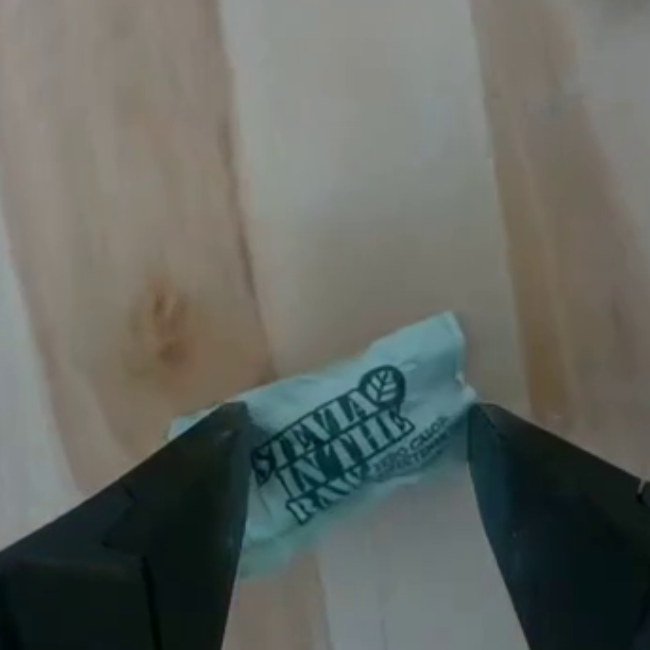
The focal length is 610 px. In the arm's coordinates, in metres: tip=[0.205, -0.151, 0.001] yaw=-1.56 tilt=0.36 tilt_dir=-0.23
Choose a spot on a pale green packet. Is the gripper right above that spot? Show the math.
Pale green packet: pixel (361, 420)
Where the gripper would land: (362, 430)
Offset right in the image ~ -0.001 m
Offset up in the image ~ 0.003 m
Image right, in the arm's axes = (cos(yaw), sin(yaw)) = (cos(-1.56), sin(-1.56)) = (0.011, -1.000)
Image up, in the arm's axes = (-sin(yaw), cos(yaw)) = (1.000, 0.011)
Move = offset right * image right + offset up * image up = -0.001 * (0.011, -1.000) + 0.003 * (1.000, 0.011) = (0.003, 0.001) m
New position = tip + move = (0.205, -0.151) + (0.003, 0.001) = (0.208, -0.150) m
Distance to move = sqrt(0.003**2 + 0.001**2) = 0.003 m
Lined up (within 0.02 m)? 0.003 < 0.02, so yes
